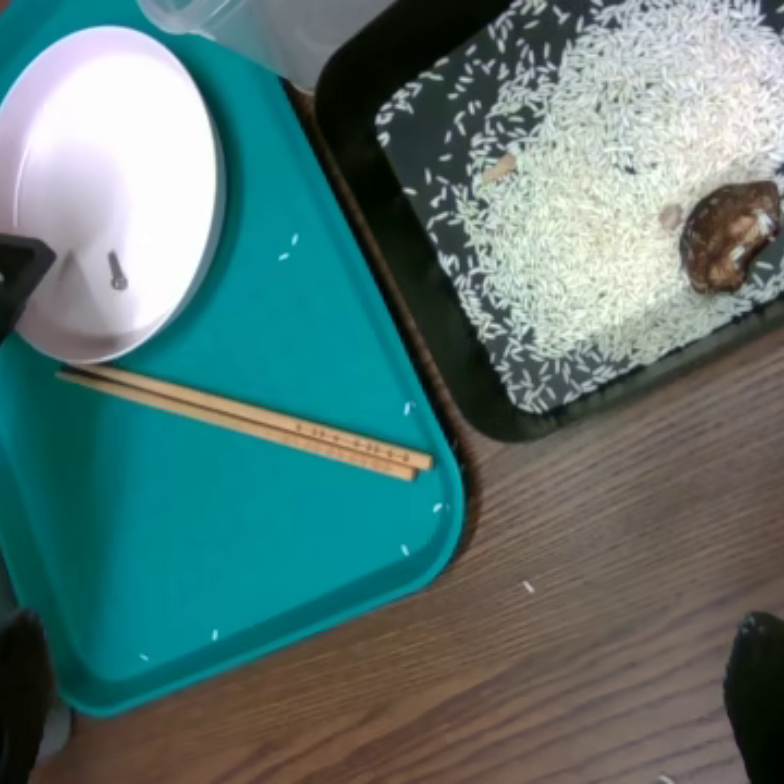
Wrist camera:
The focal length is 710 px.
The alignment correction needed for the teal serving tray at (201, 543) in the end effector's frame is 10 cm left and 17 cm down.
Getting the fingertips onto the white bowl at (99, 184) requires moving 17 cm left, 1 cm up and 35 cm forward.
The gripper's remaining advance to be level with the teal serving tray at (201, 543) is 25 cm.
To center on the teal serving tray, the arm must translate left.
